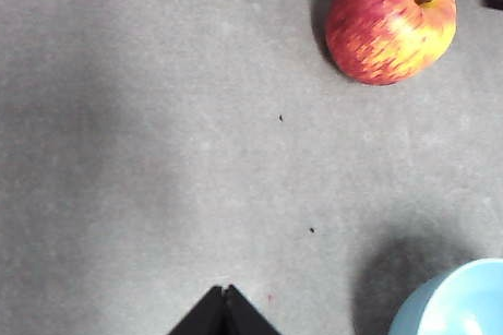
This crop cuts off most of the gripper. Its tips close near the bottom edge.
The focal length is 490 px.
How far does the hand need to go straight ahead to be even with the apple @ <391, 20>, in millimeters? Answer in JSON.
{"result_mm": 190}

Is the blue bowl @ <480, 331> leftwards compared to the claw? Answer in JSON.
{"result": false}

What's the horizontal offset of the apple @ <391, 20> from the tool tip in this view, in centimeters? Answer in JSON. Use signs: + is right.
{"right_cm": 9.2}

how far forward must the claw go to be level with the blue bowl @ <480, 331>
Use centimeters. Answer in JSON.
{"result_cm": 16.6}

